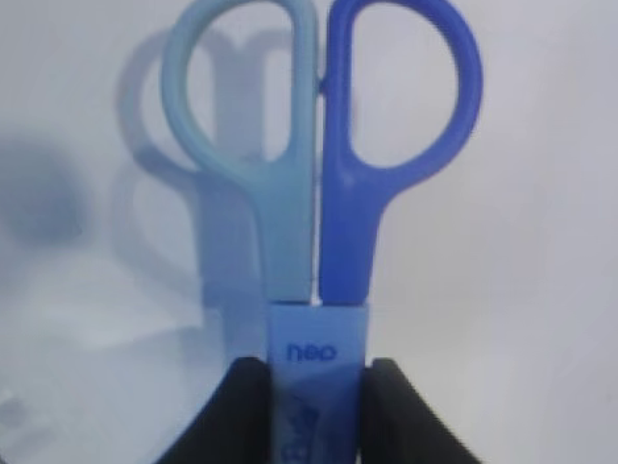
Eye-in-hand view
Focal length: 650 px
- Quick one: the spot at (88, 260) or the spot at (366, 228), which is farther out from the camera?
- It would be the spot at (88, 260).
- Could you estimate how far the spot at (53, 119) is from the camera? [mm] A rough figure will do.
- Roughly 136 millimetres from the viewpoint.
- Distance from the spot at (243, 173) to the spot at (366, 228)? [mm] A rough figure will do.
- Roughly 23 millimetres.
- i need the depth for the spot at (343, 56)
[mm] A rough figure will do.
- That's 107 millimetres.
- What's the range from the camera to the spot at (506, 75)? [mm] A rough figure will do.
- 149 millimetres.
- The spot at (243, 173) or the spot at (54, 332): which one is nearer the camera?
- It's the spot at (243, 173).
